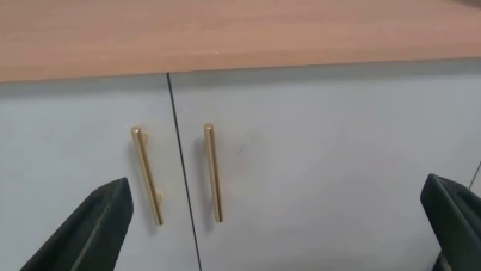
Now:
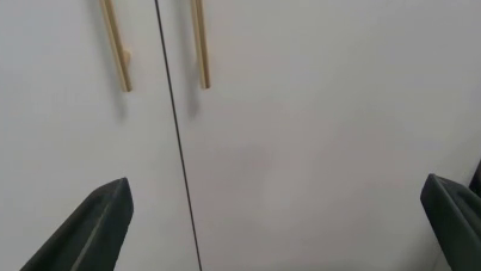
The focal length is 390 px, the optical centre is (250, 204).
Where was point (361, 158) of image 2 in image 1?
[342, 257]
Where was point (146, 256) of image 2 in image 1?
out of view
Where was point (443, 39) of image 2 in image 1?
[403, 182]
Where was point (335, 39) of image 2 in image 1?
[319, 186]
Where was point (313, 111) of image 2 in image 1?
[303, 230]
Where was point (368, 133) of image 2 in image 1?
[347, 241]
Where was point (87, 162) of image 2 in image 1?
[125, 267]
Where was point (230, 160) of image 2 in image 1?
[237, 262]
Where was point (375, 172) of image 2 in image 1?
[354, 266]
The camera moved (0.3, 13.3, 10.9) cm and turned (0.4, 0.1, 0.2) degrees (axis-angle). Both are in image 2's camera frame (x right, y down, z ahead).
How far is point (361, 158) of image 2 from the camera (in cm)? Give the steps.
In image 1: (342, 257)
Lens distortion: small
Without the rotation = (342, 257) rotated by (-0.4, -0.1, -0.2) degrees = (342, 259)
Parallax in y = 259 - 158 = 101 px
Pixels from centre = 259 - 204 = 55 px
Depth = (focal length * move down - pixels from centre * move ahead) / parallax = (390 * 13.3 - 55 * 10.9) / 101 = (5187 - 599.5) / 101 = 4587.5 / 101 = 45.4 cm
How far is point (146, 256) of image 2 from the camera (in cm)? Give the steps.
In image 1: out of view, so can't triangulate
Depth by eye ~ 50.9 cm
